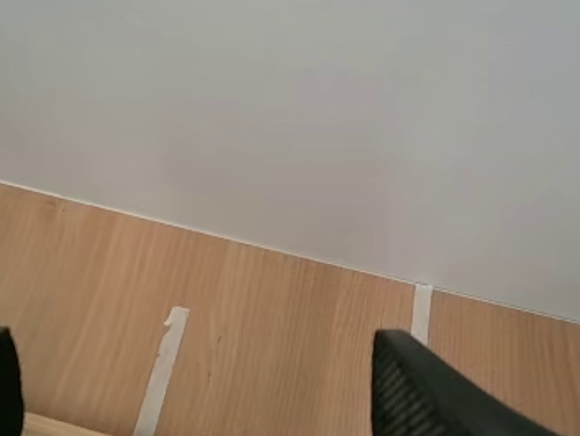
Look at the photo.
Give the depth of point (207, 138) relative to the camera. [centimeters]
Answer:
Around 36 centimeters.
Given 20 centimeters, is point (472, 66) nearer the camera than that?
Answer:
No
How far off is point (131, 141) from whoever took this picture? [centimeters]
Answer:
38 centimeters or so.
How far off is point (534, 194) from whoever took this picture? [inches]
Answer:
Estimated at 14 inches.
